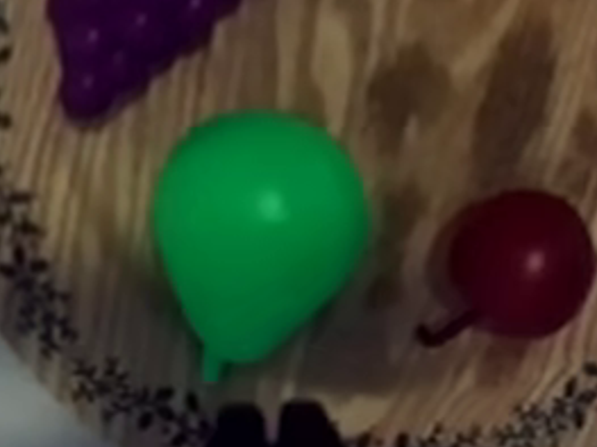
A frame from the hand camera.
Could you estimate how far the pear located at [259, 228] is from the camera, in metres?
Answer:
That's 0.263 metres.
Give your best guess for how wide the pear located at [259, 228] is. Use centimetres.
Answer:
I'd say 6.8 centimetres.
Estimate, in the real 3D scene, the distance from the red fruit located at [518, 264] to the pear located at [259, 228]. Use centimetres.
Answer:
My estimate is 8.6 centimetres.
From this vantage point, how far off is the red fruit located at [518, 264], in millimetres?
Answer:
Roughly 276 millimetres from the viewpoint.
